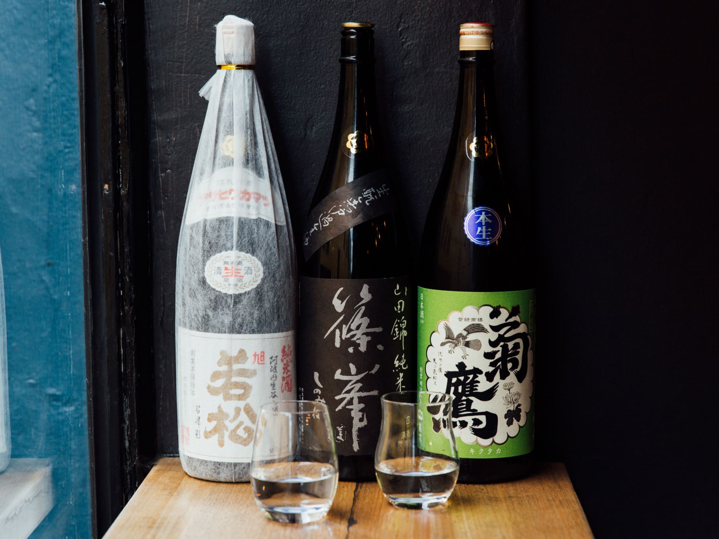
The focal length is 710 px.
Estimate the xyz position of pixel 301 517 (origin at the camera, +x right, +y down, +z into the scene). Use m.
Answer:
(-0.05, 0.23, 0.65)

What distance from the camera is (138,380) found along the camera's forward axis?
843mm

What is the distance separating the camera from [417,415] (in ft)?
2.17

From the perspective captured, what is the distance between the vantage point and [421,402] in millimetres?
680

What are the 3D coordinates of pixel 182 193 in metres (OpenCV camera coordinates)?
(-0.21, -0.09, 0.86)

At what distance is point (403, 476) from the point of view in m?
0.67

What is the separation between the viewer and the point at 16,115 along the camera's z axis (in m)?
0.72

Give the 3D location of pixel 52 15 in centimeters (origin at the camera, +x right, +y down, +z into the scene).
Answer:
(-34, -28, 78)

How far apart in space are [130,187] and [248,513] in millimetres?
392

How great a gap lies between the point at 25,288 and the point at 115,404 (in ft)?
0.56

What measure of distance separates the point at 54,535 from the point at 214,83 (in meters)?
0.54

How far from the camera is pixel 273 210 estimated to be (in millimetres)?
760

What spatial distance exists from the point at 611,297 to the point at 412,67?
37 cm

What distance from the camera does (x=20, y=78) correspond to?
726 mm

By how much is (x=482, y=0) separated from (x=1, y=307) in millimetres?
623

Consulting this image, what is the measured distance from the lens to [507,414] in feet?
2.41

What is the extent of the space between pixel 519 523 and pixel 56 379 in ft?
1.71

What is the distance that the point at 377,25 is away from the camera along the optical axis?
833 mm
